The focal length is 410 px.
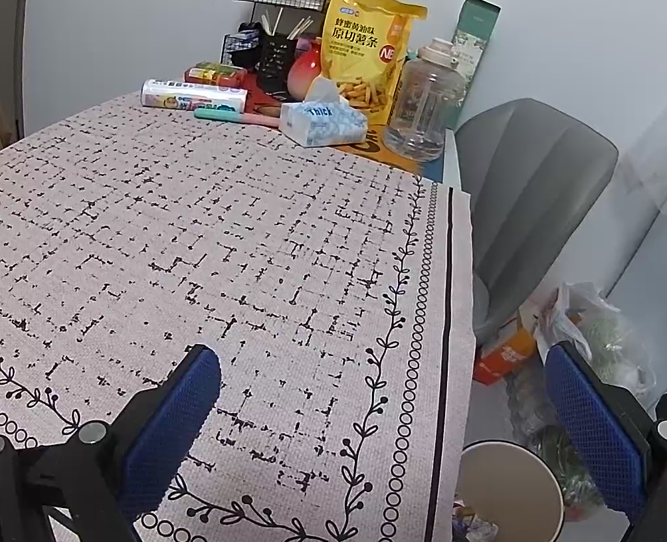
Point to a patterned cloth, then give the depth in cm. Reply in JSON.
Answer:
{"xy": [169, 240], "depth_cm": 40.0}

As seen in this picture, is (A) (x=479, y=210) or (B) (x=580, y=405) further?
(A) (x=479, y=210)

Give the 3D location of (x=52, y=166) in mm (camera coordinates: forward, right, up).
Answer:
(451, -393, 130)

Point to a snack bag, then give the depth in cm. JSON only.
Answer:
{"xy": [365, 54], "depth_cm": 74.5}

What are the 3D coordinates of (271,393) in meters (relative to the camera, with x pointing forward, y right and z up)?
(0.295, -0.048, -0.092)

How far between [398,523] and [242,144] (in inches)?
22.29

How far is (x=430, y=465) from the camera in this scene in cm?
27.0

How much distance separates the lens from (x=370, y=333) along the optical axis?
1.204ft

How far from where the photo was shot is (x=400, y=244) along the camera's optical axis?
19.41 inches

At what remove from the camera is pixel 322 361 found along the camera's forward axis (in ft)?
1.083

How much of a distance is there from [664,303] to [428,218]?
0.874m

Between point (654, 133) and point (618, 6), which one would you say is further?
point (654, 133)

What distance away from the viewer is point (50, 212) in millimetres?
382

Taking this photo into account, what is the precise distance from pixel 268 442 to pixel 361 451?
65 millimetres

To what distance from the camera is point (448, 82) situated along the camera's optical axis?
655 millimetres

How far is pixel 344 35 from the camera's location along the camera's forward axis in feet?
2.399

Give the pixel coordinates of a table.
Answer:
(451, 153)

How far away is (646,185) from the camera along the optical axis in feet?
3.018

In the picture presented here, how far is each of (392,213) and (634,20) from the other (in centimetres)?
95.3

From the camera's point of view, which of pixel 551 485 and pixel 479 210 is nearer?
pixel 551 485
